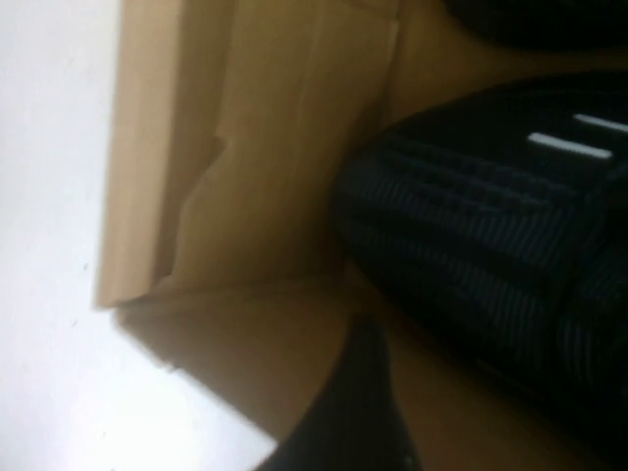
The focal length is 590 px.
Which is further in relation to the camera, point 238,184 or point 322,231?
point 322,231

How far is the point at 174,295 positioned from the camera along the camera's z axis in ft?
0.675

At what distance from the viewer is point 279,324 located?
0.207 metres

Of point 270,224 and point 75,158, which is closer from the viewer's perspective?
point 270,224

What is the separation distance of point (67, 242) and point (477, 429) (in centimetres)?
39.4

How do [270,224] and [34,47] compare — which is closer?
[270,224]

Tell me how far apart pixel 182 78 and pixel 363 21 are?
3.58 inches

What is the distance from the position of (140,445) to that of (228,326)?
0.841 feet

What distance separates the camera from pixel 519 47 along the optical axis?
21.4 centimetres

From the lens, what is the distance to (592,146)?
15.6 cm

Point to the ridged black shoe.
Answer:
(491, 246)

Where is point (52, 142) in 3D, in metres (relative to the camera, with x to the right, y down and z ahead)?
(-0.203, -0.080, 0.479)

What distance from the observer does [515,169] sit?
0.549ft

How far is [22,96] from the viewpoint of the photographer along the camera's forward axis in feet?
1.676

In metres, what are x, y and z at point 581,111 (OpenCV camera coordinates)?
(0.075, -0.036, 0.163)

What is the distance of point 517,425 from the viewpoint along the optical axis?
6.50 inches

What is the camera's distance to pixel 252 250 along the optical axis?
0.227m

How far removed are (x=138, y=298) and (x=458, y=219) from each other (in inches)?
4.17
